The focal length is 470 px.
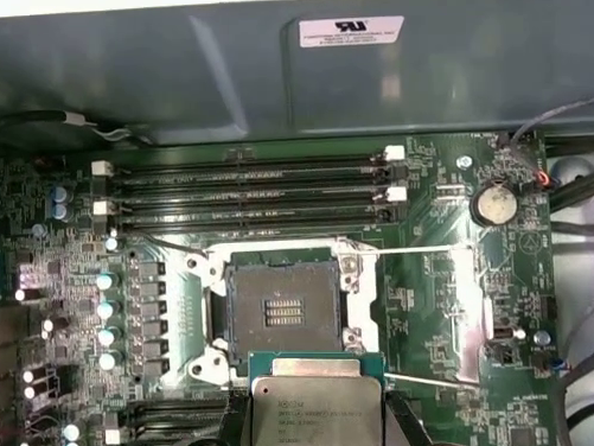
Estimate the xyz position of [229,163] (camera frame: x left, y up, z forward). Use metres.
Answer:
(0.036, 0.031, 0.251)

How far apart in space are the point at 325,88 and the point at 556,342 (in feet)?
0.589

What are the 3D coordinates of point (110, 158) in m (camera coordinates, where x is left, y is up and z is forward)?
(0.101, 0.035, 0.255)

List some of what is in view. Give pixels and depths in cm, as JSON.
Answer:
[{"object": "round coin battery", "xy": [495, 203], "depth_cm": 24.5}, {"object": "green board", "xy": [439, 316], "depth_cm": 24.6}, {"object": "open socket", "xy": [283, 307], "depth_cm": 24.4}, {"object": "cpu", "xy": [317, 429], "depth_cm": 14.8}]

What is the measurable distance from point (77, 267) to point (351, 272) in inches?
5.77

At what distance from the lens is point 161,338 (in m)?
0.247

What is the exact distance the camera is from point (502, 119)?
24.1cm

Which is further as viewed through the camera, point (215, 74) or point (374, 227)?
point (374, 227)

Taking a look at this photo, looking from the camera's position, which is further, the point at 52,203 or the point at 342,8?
the point at 52,203

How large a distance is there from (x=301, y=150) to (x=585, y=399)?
0.682 ft

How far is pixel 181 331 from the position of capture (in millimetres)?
246

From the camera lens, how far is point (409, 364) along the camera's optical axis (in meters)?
0.244

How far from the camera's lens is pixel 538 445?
0.239m

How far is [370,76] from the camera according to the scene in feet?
0.594

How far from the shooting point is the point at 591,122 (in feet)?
0.825

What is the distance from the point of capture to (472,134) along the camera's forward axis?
25.4cm

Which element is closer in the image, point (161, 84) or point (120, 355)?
point (161, 84)

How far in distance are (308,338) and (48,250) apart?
148 mm
